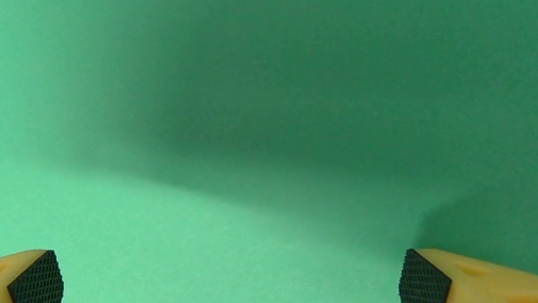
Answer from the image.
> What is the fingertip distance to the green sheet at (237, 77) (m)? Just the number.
0.044
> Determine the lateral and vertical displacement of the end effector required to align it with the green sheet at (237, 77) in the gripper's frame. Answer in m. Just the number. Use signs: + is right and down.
0.001, -0.036
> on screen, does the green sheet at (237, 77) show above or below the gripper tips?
above
